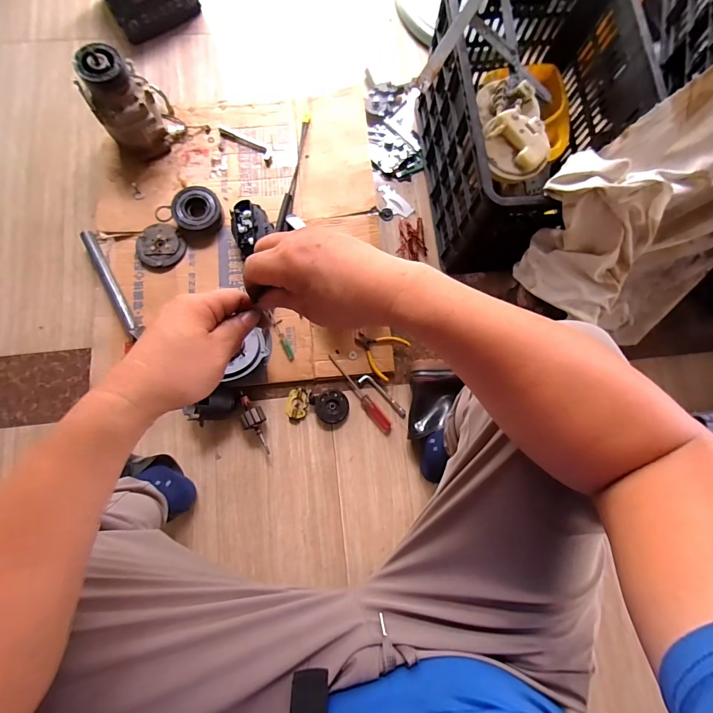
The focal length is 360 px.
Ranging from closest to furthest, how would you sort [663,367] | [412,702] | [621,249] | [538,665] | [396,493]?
1. [412,702]
2. [538,665]
3. [621,249]
4. [396,493]
5. [663,367]

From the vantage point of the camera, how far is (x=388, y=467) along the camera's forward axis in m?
0.753

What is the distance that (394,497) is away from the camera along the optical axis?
74.2cm

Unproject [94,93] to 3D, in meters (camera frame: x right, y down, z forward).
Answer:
(-0.537, -0.538, 0.738)

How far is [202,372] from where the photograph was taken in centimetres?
26.0

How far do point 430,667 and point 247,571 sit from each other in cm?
48.5

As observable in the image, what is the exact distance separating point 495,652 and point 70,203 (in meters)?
1.163

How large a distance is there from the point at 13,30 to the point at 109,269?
851mm

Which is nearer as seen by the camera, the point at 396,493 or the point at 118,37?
the point at 396,493

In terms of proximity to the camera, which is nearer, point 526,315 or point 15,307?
point 526,315

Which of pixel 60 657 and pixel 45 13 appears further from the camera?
pixel 45 13

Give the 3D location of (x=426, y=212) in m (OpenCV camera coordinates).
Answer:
(0.169, -0.347, 0.867)

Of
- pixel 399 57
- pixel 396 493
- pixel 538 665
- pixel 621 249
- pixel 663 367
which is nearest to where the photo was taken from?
pixel 538 665

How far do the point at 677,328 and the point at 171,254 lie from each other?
119.3 centimetres

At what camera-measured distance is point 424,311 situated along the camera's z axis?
253mm

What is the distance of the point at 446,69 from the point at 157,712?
1005 millimetres

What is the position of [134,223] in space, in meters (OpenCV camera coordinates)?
(-0.522, -0.312, 0.846)

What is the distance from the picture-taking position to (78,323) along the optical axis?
0.785 meters

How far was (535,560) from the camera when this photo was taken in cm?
33.3

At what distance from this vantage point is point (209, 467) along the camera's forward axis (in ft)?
2.398

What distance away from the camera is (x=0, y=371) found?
29.95 inches

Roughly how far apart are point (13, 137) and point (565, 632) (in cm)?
143.8

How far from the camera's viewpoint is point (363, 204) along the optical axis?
32.70 inches
